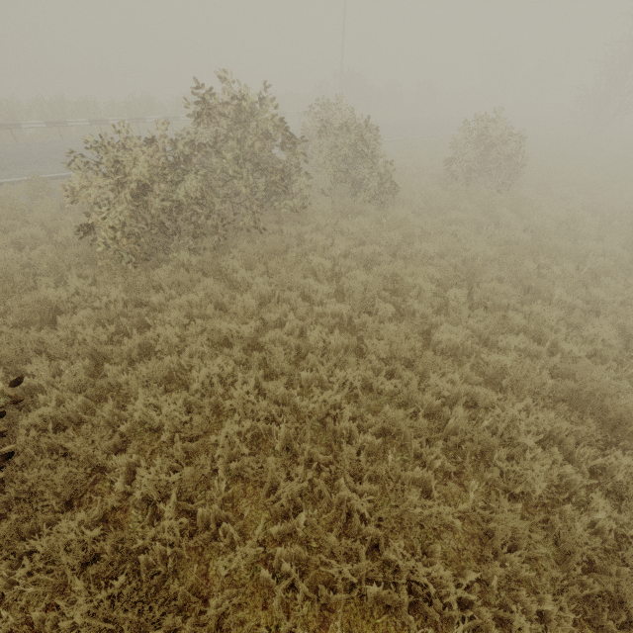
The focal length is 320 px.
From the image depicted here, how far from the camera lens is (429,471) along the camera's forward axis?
3820 millimetres

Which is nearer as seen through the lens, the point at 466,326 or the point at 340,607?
the point at 340,607

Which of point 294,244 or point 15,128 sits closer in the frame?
point 294,244

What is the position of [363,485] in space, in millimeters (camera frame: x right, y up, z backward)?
(552, -1982, -3721)

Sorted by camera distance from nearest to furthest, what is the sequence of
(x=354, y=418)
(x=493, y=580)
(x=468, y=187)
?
(x=493, y=580) < (x=354, y=418) < (x=468, y=187)

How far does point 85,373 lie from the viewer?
16.2ft

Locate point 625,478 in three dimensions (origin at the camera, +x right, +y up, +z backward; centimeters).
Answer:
(387, -202, -396)

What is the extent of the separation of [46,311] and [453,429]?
7.39 meters

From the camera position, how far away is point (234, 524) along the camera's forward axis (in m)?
3.66

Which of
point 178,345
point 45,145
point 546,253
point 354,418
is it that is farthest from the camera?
point 45,145

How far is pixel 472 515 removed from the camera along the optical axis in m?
3.77

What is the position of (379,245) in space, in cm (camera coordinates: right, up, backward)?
(176, 198, -887)

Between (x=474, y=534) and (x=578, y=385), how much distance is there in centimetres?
311

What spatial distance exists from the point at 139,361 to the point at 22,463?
2090 mm

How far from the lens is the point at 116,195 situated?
6816 mm

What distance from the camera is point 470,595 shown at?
2.91 metres

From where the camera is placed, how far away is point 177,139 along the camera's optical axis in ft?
25.0

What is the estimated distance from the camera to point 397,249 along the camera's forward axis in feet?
29.3

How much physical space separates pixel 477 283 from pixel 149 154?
26.4 ft

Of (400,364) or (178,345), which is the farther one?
(178,345)

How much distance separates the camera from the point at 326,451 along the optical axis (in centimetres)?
440

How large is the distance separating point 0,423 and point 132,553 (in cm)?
272
